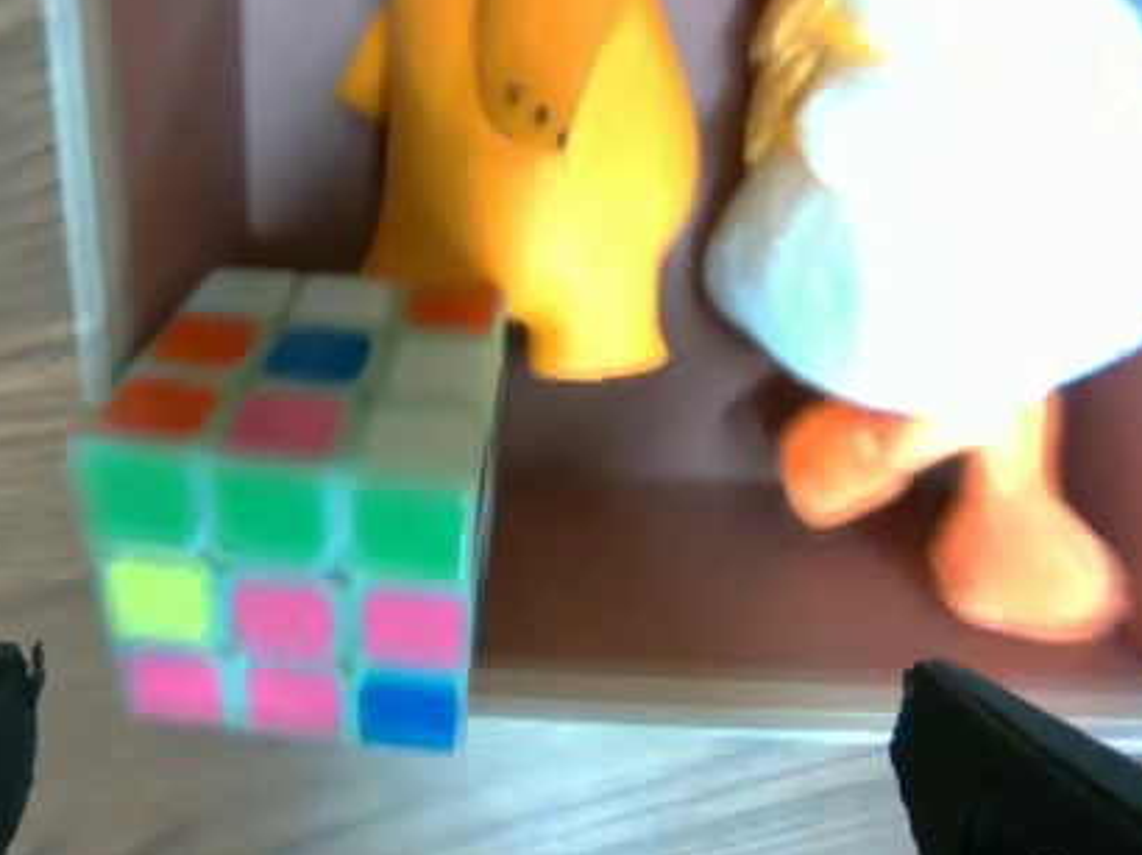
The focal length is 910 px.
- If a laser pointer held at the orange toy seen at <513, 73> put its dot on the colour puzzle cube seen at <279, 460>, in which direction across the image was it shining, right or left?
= left
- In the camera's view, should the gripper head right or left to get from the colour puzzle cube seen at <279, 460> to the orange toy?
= right
